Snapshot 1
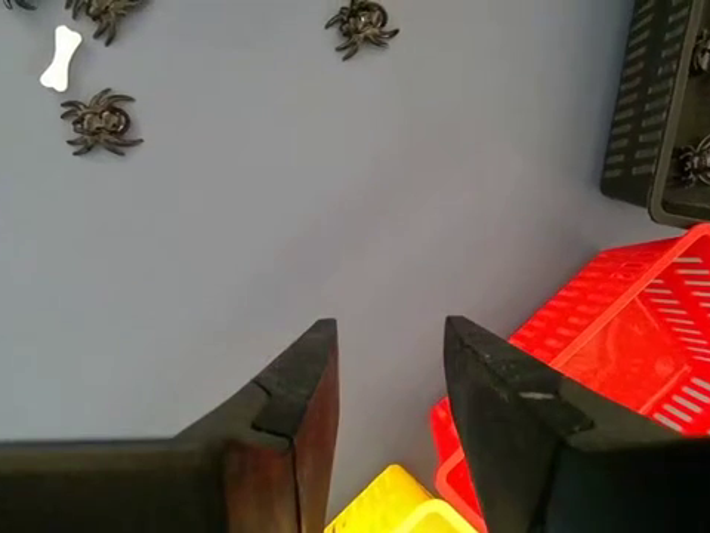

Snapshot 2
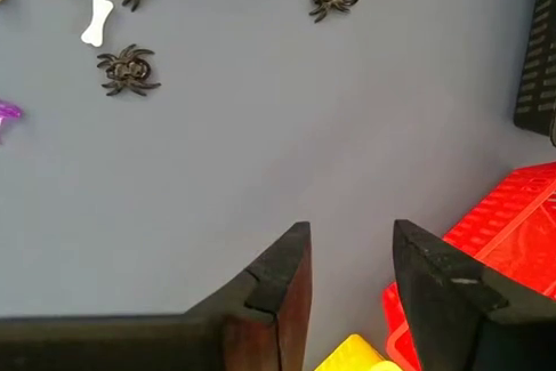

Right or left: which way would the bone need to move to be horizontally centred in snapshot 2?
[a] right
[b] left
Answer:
a
